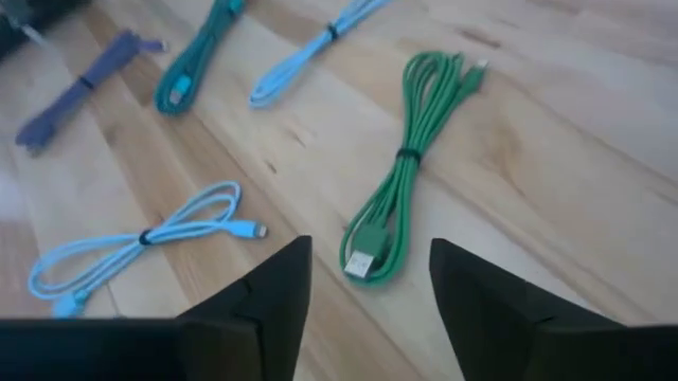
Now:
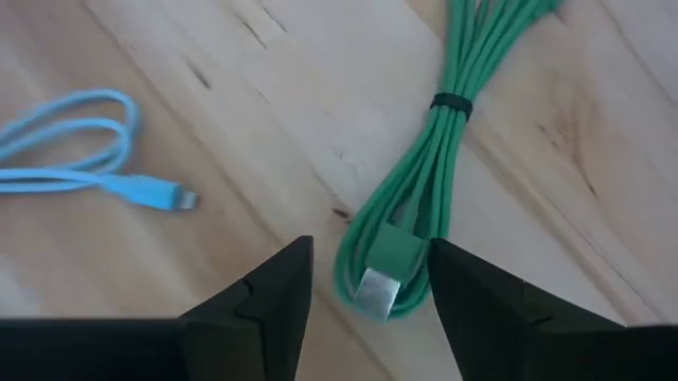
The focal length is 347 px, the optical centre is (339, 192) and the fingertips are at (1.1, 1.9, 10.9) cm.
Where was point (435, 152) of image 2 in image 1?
[397, 182]
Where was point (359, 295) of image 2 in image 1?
[348, 269]
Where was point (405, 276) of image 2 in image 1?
[378, 252]
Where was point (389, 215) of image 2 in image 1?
[368, 219]
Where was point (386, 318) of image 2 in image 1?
[368, 281]
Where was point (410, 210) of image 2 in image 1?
[383, 217]
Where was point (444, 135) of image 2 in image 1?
[402, 172]
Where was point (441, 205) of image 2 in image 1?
[402, 209]
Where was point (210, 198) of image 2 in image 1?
[275, 232]
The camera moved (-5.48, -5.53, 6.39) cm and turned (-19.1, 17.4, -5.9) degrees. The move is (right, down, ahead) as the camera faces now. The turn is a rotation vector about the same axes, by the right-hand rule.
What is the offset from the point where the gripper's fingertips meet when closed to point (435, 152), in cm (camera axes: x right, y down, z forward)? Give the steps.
In image 1: (397, 182)
Lens distortion: small
Without the rotation = (397, 182) rotated by (19.1, -17.4, 5.9) degrees = (297, 61)
Disparity in x = 297 - 435 = -138 px
Pixels from centre = 297 - 339 = -42 px
Depth = (focal length * move right - pixels from centre * move ahead) / disparity = (347 * (-5.48) - (-42) * 6.39) / (-138) = (-1901.56 - (-268.38)) / (-138) = -1633.18 / (-138) = 11.8 cm
Right of the camera = (x - centre x) * depth / focal length = (435 - 339) * 11.8 / 347 = 3.3 cm
Down from the camera = (y - centre y) * depth / focal length = (152 - 192) * 11.8 / 347 = -1.4 cm
From the fingertips = (right, down, depth) - fingertips = (3.3, -1.4, 11.8) - (1.1, 1.9, 10.9) = (2.2, -3.3, 0.9) cm
Between the fingers? no
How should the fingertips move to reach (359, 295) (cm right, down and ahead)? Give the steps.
In image 1: (348, 269)
Lens distortion: small
Without the rotation = (348, 269) rotated by (19.1, -17.4, 5.9) degrees = (238, 147)
Disparity in y = 147 - 295 = -148 px
Pixels from centre = 147 - 192 = -45 px
Depth = (focal length * move down - pixels from centre * move ahead) / disparity = (347 * (-5.53) - (-45) * 6.39) / (-148) = (-1918.91 - (-287.55)) / (-148) = -1631.36 / (-148) = 11.0 cm
Right of the camera = (x - centre x) * depth / focal length = (359 - 339) * 11.0 / 347 = 0.6 cm
Down from the camera = (y - centre y) * depth / focal length = (295 - 192) * 11.0 / 347 = 3.3 cm
From the fingertips = (right, down, depth) - fingertips = (0.6, 3.3, 11.0) - (1.1, 1.9, 10.9) = (-0.5, 1.4, 0.1) cm
Between the fingers? maybe
